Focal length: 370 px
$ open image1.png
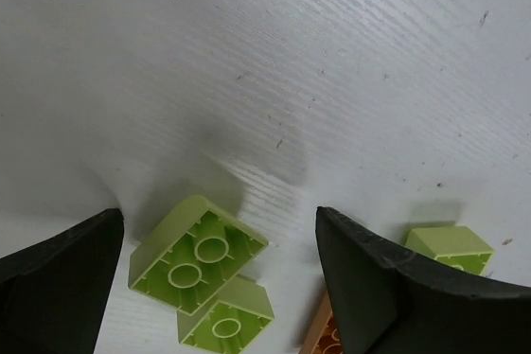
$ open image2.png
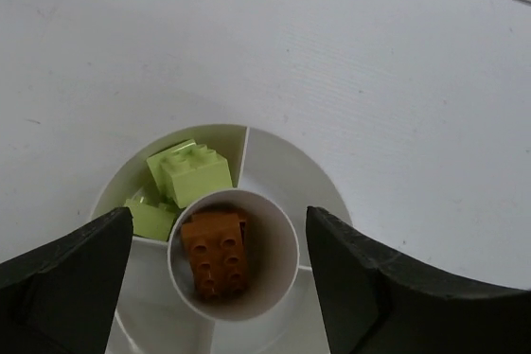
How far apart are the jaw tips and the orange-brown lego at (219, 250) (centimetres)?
6.1cm.
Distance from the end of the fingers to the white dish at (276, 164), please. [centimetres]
9.0cm.
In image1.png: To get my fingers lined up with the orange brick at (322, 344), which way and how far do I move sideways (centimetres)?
Right: 5.7cm.
